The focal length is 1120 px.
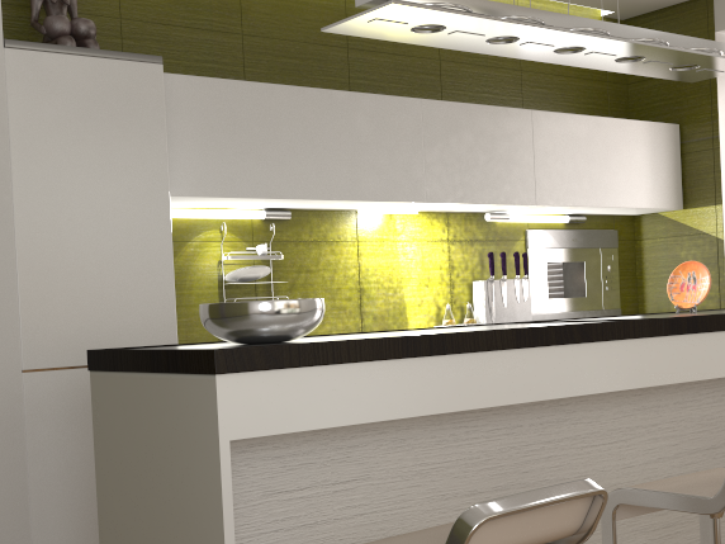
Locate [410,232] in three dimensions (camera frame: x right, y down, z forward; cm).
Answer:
(21, -17, 504)

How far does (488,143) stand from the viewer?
16.1ft

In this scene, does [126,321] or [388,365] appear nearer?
[388,365]

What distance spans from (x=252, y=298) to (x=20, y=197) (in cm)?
121

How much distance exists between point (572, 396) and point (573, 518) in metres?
0.88

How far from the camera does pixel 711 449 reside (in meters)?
3.68

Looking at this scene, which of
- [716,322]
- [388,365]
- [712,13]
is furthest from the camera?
[712,13]

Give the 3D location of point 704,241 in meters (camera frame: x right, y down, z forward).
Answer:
(1.72, -0.15, 5.60)

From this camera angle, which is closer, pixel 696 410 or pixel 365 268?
pixel 696 410

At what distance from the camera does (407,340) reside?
267 cm

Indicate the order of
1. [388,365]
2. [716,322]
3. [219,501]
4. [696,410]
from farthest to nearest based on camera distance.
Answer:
[696,410]
[716,322]
[388,365]
[219,501]

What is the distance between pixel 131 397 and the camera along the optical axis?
270cm

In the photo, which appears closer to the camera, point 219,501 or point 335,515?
point 219,501

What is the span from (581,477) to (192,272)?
1.81 m

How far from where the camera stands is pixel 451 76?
524 cm

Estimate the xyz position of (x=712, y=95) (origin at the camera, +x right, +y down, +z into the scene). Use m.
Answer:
(1.73, -0.87, 5.56)

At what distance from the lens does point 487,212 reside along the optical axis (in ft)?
17.4

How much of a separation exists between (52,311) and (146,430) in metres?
1.06

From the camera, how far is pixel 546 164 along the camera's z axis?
511cm

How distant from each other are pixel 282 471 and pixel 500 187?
2528 mm

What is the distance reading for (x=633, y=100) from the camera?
5959 mm

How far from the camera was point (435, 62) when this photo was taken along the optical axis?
519cm

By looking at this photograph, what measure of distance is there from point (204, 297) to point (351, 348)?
1.93 meters
